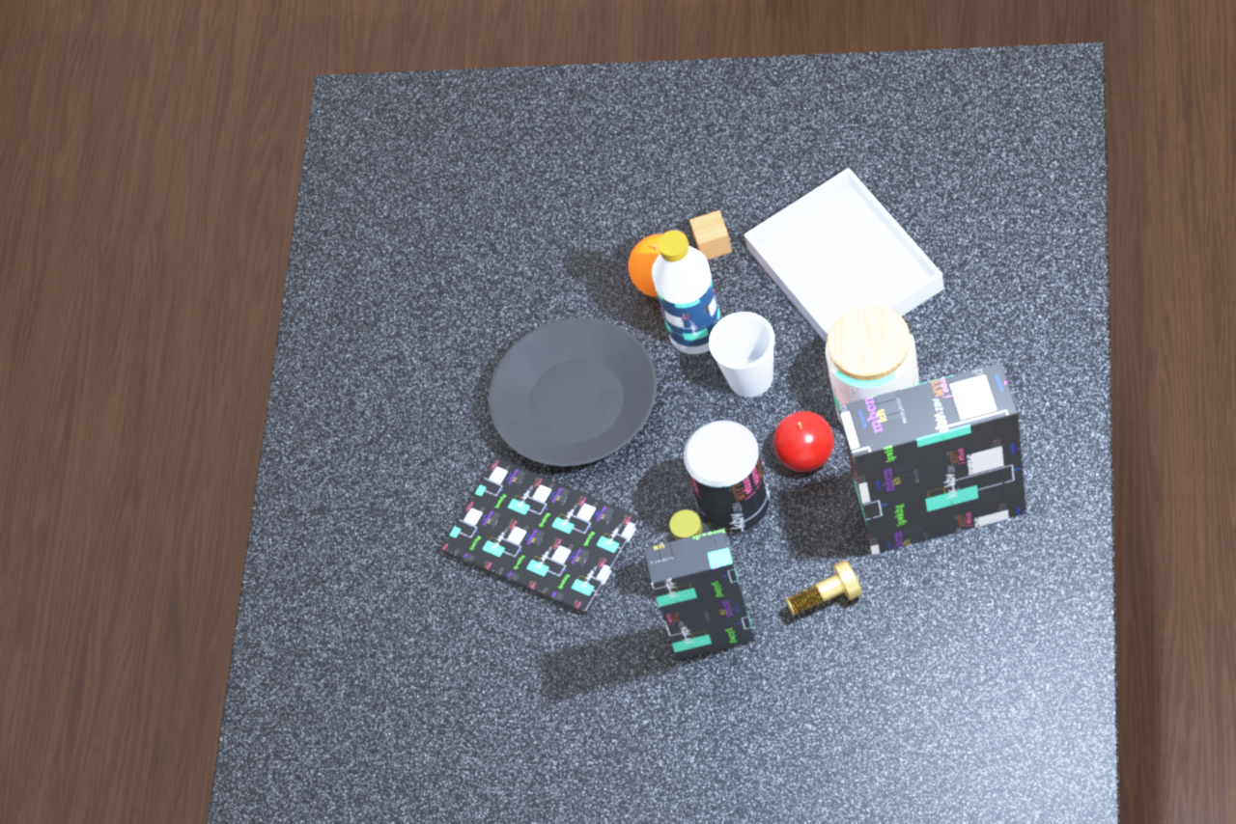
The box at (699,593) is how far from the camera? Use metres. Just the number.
2.72
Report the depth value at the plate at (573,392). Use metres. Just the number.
3.00
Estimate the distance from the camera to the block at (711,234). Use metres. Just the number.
3.03
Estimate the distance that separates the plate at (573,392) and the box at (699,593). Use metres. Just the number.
0.36
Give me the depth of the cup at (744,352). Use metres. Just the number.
2.98
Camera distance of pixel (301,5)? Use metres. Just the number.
4.10
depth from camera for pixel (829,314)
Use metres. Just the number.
3.00
